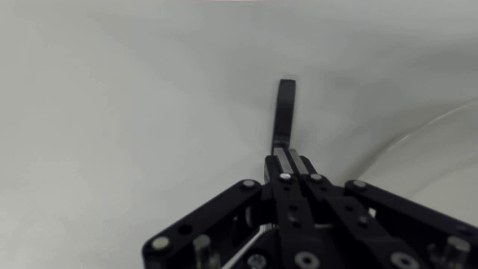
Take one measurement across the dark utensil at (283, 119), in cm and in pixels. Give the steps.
Actual size: about 4.4 cm
Opposite edges: (280, 146), (288, 79)
Size in the image = sqrt((288 - 280)^2 + (146 - 79)^2) = 67 px
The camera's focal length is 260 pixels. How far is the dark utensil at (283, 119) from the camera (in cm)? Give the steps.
Depth = focal length * actual size / size in the image = 260 * 4.4 / 67 = 17.1 cm
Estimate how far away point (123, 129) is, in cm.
17.9
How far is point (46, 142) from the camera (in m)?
0.186
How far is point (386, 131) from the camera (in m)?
0.166
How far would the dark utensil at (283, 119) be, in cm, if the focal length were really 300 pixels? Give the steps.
Depth = focal length * actual size / size in the image = 300 * 4.4 / 67 = 19.7 cm
